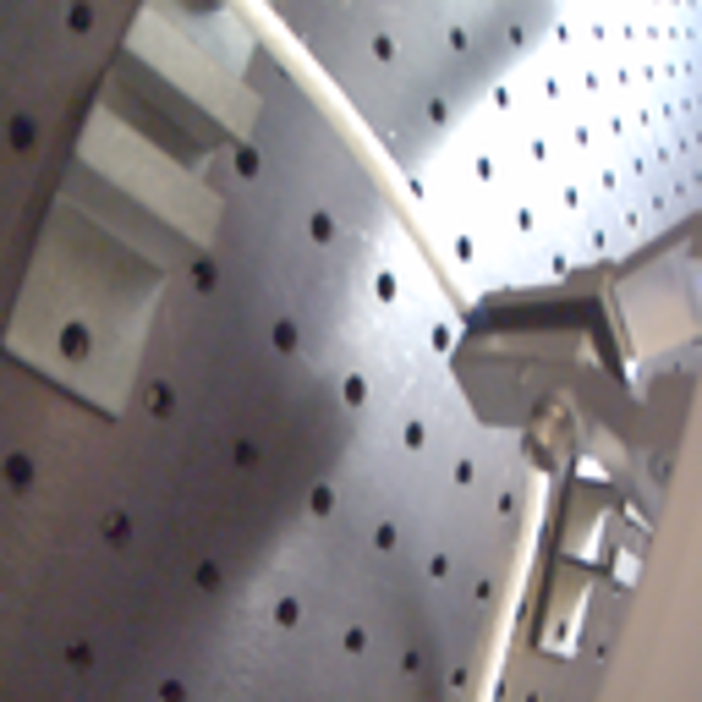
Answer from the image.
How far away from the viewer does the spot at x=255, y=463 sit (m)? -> 0.142 meters
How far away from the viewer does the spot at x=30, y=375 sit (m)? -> 0.109 meters
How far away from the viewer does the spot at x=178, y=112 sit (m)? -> 0.114 meters
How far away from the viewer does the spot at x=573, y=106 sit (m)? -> 0.229 meters
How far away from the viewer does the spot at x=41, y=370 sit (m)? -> 0.108 meters
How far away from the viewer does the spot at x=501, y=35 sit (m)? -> 0.201 meters
